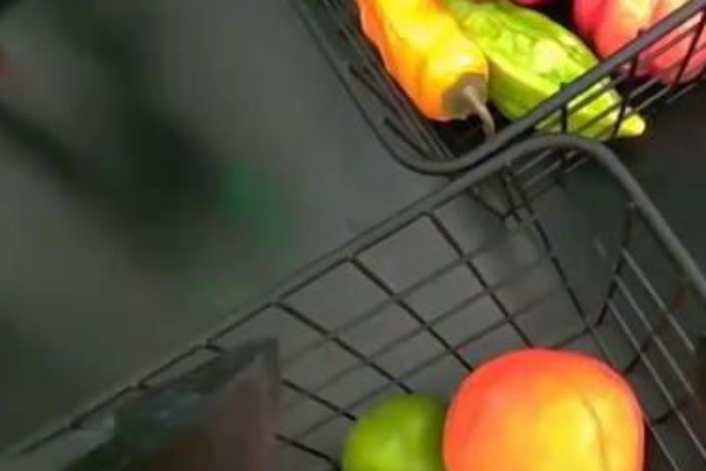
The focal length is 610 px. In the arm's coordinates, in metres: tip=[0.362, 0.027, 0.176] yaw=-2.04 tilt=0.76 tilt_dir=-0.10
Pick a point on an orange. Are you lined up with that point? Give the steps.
Orange: at (545, 415)
Spot straight below the gripper: (578, 414)
Error right in the image ≈ -0.011 m
Error up in the image ≈ 0.000 m
Image right, in the arm's axes = (cos(yaw), sin(yaw)) = (cos(-2.04), sin(-2.04)) = (-0.452, -0.892)
Image up, in the arm's axes = (-sin(yaw), cos(yaw)) = (0.892, -0.452)
Move = error right × image right + error up × image up = -0.011 × (-0.452, -0.892) + 0.000 × (0.892, -0.452) = (0.005, 0.010) m
Goal = tip + move = (0.362, 0.027) + (0.005, 0.010) = (0.367, 0.037) m
Distance to move = √(0.005² + 0.010²) = 0.011 m
Lined up (within 0.02 m)? 0.011 < 0.02, so yes
